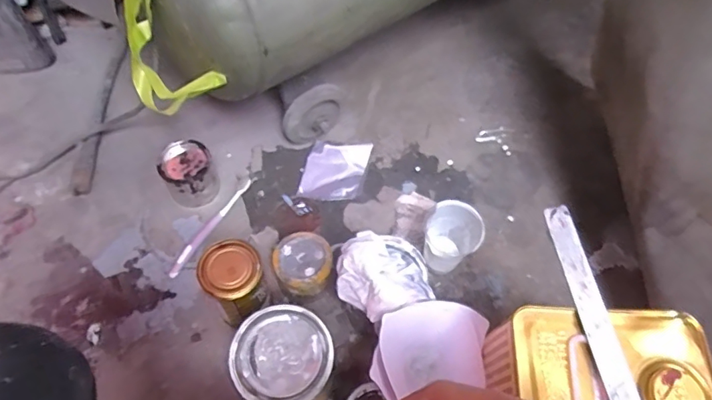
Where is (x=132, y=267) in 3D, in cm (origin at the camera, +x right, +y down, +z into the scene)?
(-31.6, 9.6, 71.6)

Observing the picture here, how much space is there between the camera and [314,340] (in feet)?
1.76

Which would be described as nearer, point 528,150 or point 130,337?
point 130,337

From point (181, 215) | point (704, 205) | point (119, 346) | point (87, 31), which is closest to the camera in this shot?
point (704, 205)

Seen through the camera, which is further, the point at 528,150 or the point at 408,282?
the point at 528,150

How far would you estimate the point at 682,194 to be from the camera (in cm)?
54.3

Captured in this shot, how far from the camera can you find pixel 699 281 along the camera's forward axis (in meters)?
0.55

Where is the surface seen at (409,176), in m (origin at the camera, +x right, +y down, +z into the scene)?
(0.084, -0.037, 0.803)

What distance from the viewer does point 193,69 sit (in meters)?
0.56

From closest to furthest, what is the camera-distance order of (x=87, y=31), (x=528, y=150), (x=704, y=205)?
(x=704, y=205), (x=528, y=150), (x=87, y=31)

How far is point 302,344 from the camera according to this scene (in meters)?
0.54

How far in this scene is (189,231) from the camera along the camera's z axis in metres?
0.76

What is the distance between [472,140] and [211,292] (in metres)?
0.50

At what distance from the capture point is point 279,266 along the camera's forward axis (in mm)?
641

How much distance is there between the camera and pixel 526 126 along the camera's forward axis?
868mm

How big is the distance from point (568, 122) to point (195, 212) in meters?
0.64

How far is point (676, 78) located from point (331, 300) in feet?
1.57

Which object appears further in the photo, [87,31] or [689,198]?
[87,31]

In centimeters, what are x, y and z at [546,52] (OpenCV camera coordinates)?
(36.0, -27.9, 95.6)

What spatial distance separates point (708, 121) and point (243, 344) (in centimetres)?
52.0

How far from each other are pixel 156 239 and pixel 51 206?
172 millimetres

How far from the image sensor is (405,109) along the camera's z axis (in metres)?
0.85

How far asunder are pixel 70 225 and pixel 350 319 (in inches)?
16.93
